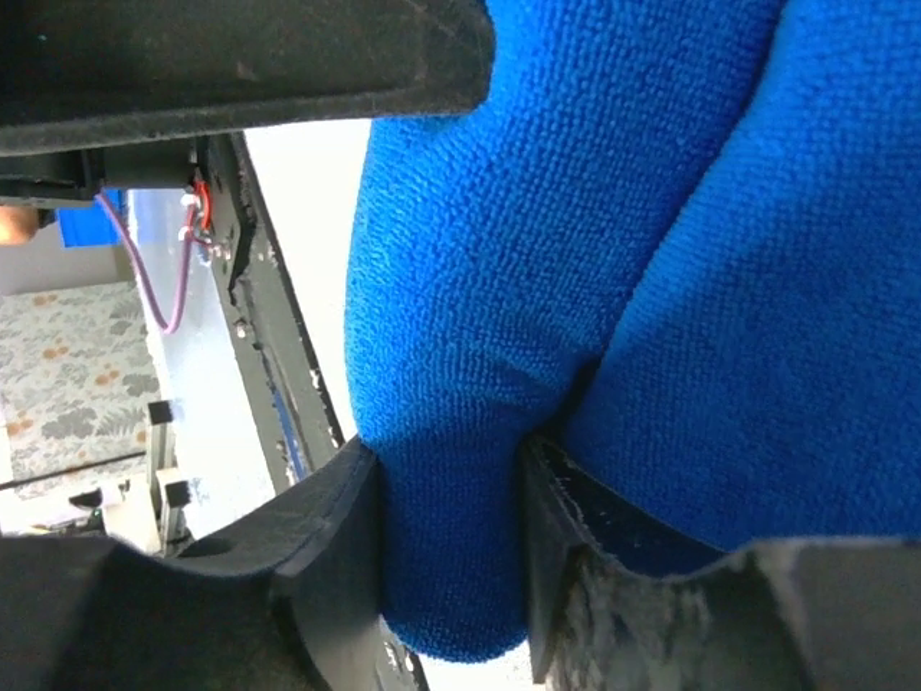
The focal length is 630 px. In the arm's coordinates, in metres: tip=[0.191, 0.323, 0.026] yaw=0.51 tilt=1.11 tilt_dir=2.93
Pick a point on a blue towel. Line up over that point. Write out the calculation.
Blue towel: pixel (733, 208)
Going straight down, the gripper lands at: (530, 407)
Offset right in the image ≈ 0.061 m
Offset up in the image ≈ 0.052 m
Image right, in the arm's axes = (cos(yaw), sin(yaw)) = (cos(0.51), sin(0.51)) = (0.873, 0.488)
Image up, in the arm's axes = (-sin(yaw), cos(yaw)) = (-0.488, 0.873)
Move = offset right × image right + offset up × image up = 0.061 × (0.873, 0.488) + 0.052 × (-0.488, 0.873) = (0.028, 0.075) m
Goal = tip + move = (0.191, 0.323) + (0.028, 0.075) = (0.219, 0.398) m
Length of the move = √(0.028² + 0.075²) = 0.080 m
Lined up before moving (within 0.02 m)? 0.080 ≥ 0.02, so no
